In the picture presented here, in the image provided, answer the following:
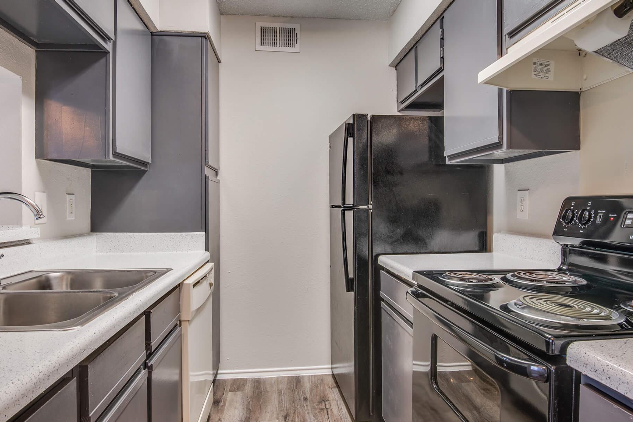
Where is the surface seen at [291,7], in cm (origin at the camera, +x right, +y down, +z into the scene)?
(-17, -137, 256)

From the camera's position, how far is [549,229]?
1.67 m

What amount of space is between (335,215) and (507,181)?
39.3 inches

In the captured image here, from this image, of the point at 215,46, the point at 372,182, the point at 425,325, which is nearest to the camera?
the point at 425,325

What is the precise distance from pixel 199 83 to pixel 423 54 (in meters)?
1.31

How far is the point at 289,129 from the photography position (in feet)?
8.90

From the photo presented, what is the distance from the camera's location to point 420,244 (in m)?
2.03

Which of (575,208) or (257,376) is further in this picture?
(257,376)

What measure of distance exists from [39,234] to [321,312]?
176cm

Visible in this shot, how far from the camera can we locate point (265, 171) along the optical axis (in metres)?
2.70

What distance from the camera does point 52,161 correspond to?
69.1 inches

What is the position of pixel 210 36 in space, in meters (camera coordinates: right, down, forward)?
(-0.62, -1.03, 2.25)

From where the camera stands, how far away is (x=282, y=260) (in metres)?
2.72

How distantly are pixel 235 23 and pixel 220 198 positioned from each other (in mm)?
1232

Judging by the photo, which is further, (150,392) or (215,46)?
(215,46)

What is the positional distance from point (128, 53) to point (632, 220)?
2.14m

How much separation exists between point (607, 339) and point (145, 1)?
2283mm

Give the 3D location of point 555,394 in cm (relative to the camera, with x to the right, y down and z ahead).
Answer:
(47, 36, 76)

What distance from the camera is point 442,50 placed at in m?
1.97

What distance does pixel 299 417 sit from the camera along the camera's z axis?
2.17m

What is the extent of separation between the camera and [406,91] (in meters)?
2.55

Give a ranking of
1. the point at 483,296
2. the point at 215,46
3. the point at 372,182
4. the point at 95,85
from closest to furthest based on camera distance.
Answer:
1. the point at 483,296
2. the point at 95,85
3. the point at 372,182
4. the point at 215,46

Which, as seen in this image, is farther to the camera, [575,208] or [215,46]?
[215,46]
